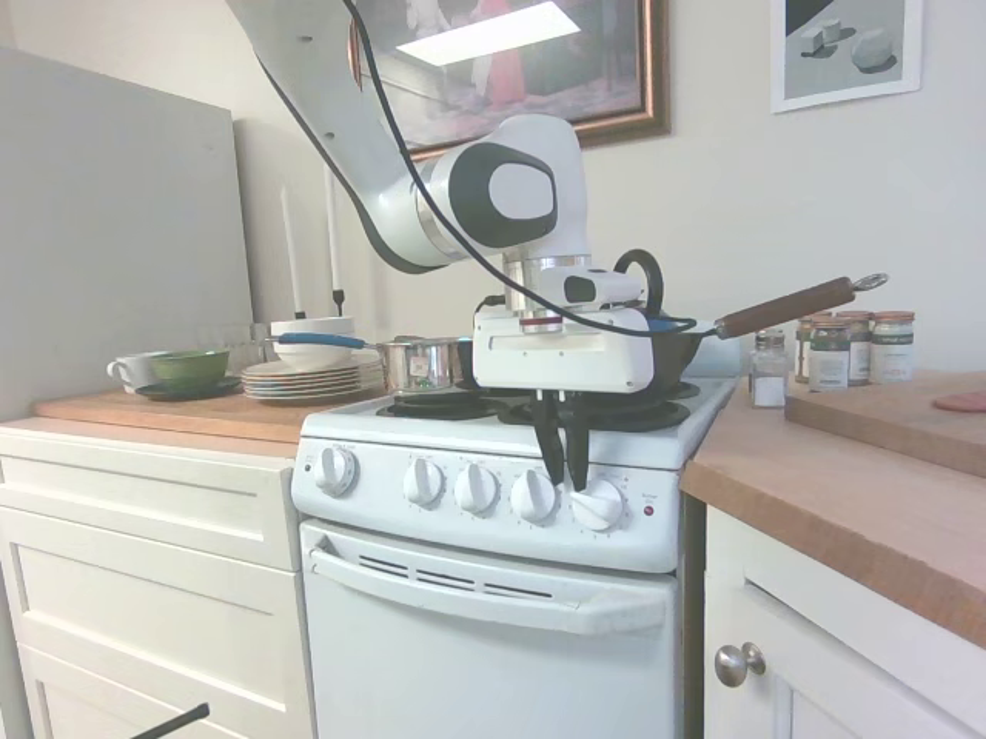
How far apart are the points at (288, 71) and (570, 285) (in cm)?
28.1
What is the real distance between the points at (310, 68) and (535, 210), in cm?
20.5
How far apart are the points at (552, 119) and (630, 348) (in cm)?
21.7
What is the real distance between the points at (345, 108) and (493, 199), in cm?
15.9
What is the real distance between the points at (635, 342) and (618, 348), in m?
0.016
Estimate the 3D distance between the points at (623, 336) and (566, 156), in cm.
17.2
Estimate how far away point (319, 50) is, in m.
0.457
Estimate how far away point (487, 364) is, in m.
0.641
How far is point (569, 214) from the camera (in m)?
0.552
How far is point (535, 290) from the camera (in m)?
0.555
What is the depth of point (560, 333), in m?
0.574
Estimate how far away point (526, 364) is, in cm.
60.5
